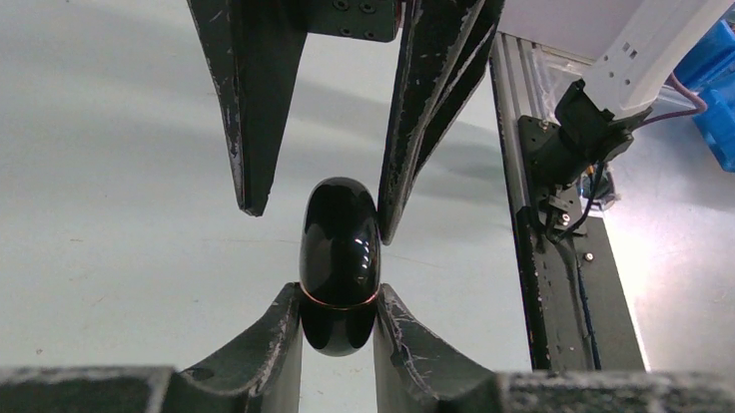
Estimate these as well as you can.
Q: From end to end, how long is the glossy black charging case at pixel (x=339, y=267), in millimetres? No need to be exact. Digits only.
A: 56
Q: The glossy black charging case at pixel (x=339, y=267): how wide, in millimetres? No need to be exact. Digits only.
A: 22
